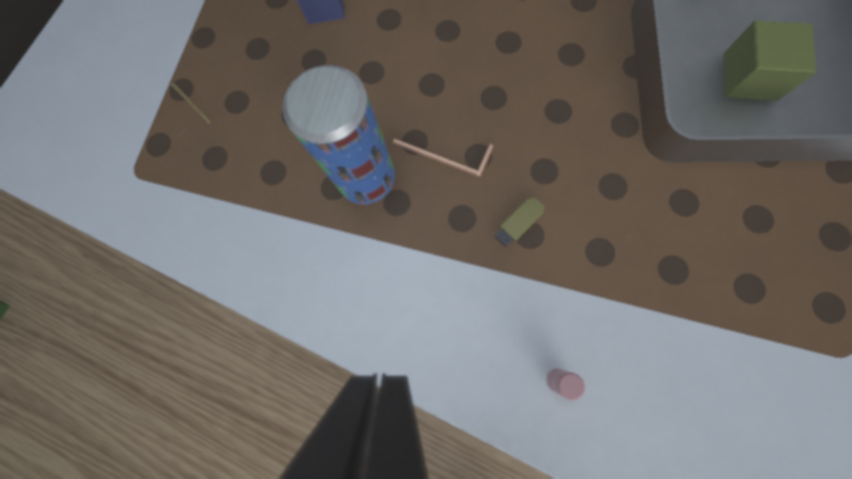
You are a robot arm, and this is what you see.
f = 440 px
Of the cube at x=770, y=60 and the can at x=340, y=132, the manipulator's fingertips sit nearer to the can.
Depth aside, aligning with the driver bit needs a move of 213 millimeters to the left and 96 millimeters up.
Counting only the direction the gripper points, the plug is ahead of the jaw tips by 273 millimeters.
